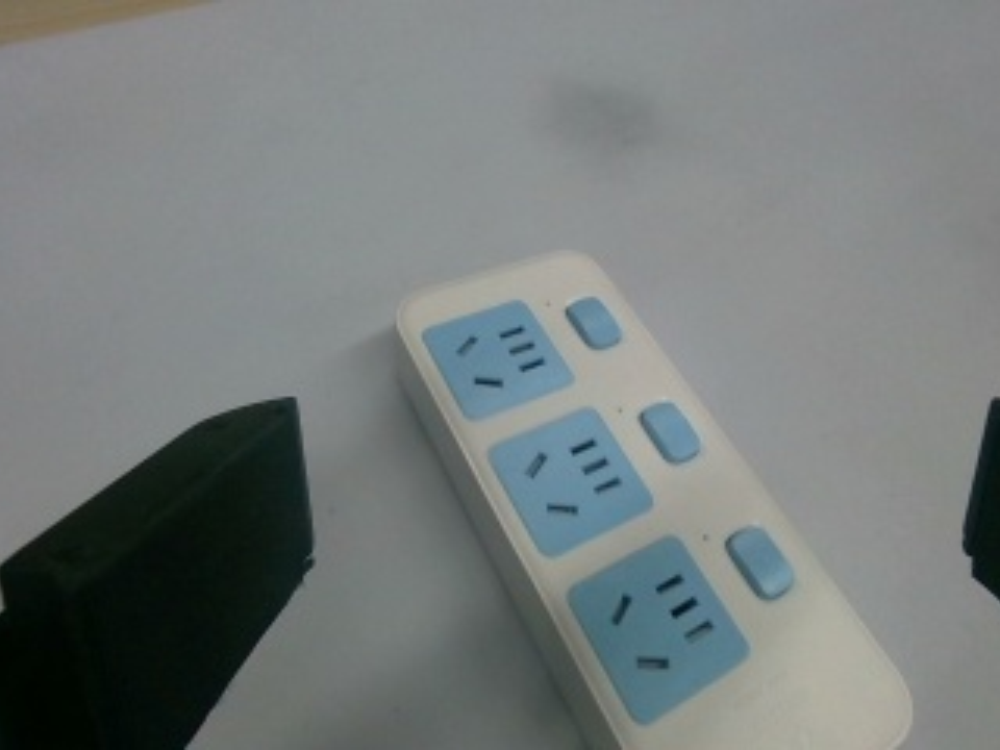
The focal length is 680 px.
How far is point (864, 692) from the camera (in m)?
0.16
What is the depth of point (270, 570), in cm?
8.0
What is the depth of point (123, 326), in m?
0.21
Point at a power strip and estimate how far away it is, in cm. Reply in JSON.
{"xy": [710, 648], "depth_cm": 16.1}
